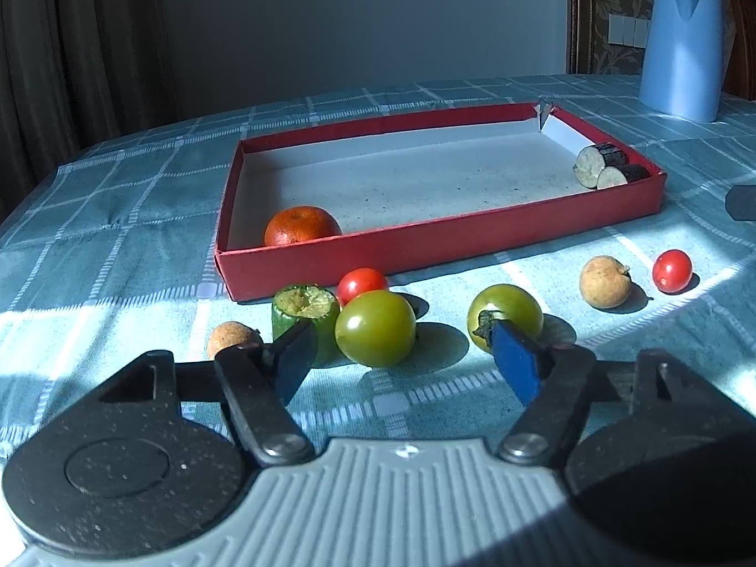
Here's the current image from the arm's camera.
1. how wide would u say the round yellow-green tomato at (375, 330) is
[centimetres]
It's about 3.5 cm across.
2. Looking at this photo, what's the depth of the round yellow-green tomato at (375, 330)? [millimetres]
It's roughly 168 mm from the lens.
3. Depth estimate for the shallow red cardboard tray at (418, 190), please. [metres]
I'd say 0.326 m.
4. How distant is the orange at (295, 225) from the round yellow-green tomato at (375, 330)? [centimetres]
approx 8.5 cm
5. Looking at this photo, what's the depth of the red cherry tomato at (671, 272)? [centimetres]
The depth is 20.2 cm.
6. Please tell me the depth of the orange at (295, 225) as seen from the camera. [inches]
Depth: 8.8 in.
